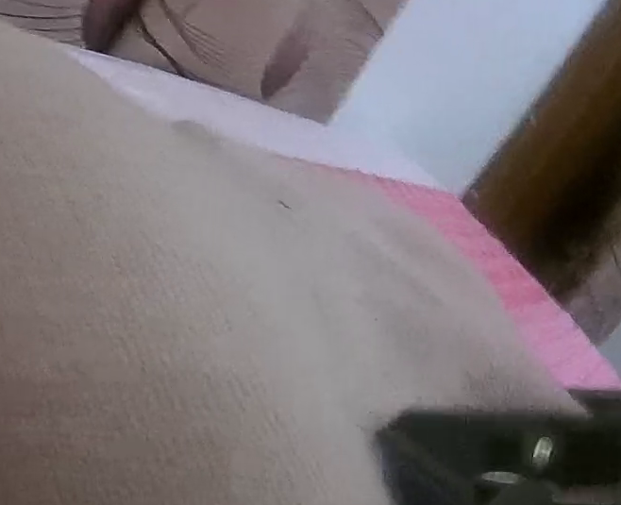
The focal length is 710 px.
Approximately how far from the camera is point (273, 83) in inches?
20.90

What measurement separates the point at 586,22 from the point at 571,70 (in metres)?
0.085

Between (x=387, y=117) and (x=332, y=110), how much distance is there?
0.094 m

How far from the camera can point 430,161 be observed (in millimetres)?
812

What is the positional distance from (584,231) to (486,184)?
0.414 meters

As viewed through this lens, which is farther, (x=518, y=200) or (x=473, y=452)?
(x=518, y=200)

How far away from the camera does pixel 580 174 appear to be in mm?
1214

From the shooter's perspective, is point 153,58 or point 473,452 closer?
point 473,452

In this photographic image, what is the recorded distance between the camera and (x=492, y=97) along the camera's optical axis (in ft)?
2.630

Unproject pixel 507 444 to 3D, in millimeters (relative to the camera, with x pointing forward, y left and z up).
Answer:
(139, -42, -39)

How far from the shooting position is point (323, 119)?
613 millimetres

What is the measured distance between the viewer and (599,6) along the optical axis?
2.709ft

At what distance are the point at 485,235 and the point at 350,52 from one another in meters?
0.203

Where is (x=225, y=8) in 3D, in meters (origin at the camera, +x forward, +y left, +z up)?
(0.407, 0.048, 0.148)

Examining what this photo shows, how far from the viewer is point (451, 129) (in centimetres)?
79.2

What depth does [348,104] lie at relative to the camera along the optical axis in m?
0.629

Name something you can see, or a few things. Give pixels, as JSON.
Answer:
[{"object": "cream knitted cloth", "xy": [92, 256]}]

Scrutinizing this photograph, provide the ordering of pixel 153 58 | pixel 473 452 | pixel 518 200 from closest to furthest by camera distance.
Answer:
pixel 473 452, pixel 153 58, pixel 518 200
